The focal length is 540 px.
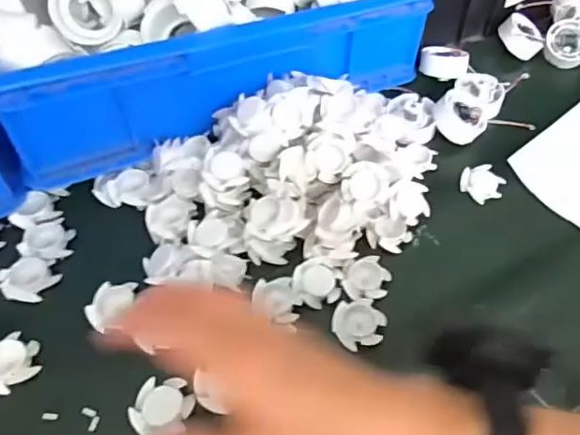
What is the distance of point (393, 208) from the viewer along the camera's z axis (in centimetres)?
46.7

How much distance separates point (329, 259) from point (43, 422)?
0.233 m

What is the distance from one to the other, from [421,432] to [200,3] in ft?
1.253

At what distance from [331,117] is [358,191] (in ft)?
0.263

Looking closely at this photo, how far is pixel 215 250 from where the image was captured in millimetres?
460

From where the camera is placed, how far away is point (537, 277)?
0.500m

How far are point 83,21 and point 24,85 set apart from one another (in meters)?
0.120

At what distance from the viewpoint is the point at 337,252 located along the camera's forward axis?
447 millimetres

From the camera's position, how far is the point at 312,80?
504mm

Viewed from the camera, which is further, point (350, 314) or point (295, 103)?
point (295, 103)

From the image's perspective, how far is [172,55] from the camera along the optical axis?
1.495ft

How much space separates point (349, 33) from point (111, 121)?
232 mm

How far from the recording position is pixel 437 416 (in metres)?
0.236

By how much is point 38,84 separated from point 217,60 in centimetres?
13.6

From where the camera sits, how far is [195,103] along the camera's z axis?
502 millimetres

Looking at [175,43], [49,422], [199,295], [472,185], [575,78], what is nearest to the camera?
[199,295]

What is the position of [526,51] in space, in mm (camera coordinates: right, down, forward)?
(288, -204, 611)

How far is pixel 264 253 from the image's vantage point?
45.8 centimetres

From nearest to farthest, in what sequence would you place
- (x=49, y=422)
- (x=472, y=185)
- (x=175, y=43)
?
(x=49, y=422) < (x=175, y=43) < (x=472, y=185)

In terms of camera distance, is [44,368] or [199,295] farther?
[44,368]

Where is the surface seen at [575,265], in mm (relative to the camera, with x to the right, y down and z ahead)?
(272, 47, 480)

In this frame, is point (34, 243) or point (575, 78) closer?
point (34, 243)

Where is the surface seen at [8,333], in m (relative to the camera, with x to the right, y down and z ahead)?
(-0.203, 0.084, 0.436)
